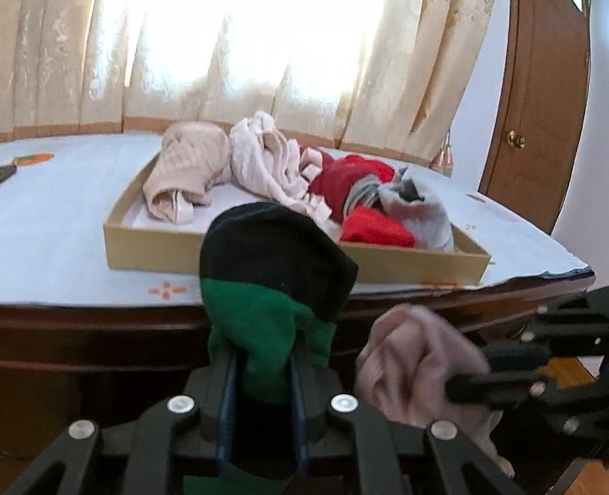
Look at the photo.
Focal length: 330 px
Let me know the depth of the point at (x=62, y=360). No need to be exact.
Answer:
143 mm
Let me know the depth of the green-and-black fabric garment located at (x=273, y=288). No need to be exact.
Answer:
106 mm
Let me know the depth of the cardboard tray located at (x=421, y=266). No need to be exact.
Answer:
228 mm
